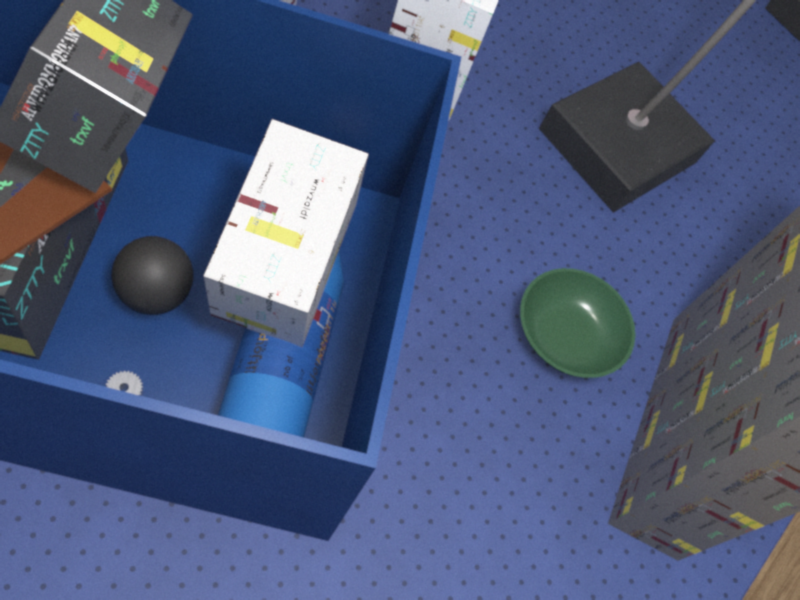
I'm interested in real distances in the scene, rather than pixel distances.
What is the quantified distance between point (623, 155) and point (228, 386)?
409mm

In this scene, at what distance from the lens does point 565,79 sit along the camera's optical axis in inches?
33.13

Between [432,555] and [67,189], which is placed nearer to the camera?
[67,189]

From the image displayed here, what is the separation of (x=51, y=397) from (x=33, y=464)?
14.4 centimetres

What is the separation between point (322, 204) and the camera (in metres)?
0.532

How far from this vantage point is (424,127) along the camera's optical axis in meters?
0.645

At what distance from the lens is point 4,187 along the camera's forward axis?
0.548 m

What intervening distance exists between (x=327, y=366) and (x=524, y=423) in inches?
6.21

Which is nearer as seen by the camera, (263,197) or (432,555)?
(263,197)

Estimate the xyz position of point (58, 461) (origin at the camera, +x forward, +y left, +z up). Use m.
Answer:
(0.536, 0.215, -0.102)

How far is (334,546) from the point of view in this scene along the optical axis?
581 mm

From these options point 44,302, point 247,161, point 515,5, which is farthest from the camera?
point 515,5

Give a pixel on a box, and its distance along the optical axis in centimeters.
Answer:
(284, 233), 52.1 centimeters

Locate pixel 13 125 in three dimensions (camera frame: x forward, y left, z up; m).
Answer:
(0.500, 0.227, 0.102)

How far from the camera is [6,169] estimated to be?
0.554 metres

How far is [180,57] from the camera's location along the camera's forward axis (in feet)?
2.065

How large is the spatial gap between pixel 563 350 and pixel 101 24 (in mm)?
414

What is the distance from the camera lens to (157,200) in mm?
674
